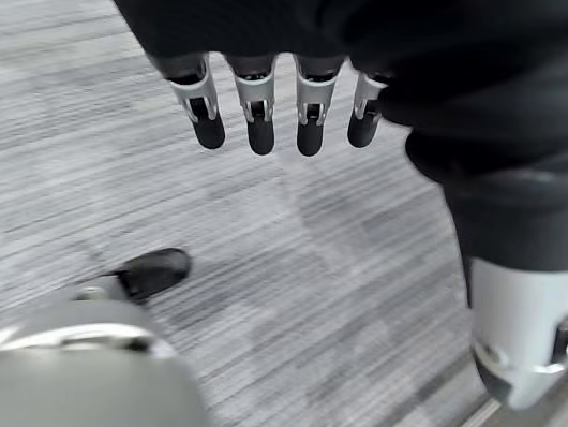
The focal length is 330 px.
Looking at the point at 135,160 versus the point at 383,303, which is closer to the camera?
the point at 135,160

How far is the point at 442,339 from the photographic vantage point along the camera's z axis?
74.7 cm

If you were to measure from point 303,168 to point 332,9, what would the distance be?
643 mm

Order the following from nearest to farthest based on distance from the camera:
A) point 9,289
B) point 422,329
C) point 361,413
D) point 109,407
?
point 109,407 < point 9,289 < point 361,413 < point 422,329

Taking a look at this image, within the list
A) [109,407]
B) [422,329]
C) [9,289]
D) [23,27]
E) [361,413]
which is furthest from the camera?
[422,329]

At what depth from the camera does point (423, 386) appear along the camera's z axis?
28.18 inches

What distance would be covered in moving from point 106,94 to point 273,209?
1.142 ft

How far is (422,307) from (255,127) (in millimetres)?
694

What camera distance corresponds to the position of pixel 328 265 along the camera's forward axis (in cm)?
68.5

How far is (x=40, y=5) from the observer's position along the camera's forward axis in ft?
1.954

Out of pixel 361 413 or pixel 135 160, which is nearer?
pixel 135 160

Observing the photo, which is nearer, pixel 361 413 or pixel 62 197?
pixel 62 197

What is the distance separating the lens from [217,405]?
0.587 m

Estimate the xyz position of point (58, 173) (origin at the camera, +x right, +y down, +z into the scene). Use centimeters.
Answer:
(-36.0, -6.4, 56.9)

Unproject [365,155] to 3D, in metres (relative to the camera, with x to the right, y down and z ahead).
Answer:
(0.186, -0.132, 0.748)

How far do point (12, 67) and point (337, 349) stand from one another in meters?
0.747

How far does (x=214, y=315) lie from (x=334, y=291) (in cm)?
24.3

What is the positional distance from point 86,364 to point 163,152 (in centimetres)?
49.3

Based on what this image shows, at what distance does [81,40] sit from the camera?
0.606 m

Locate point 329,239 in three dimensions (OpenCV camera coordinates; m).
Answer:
(0.096, 0.055, 0.694)

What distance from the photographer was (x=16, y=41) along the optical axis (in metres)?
0.578

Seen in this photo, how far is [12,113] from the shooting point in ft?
1.847

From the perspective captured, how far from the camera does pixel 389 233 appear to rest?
2.434 feet
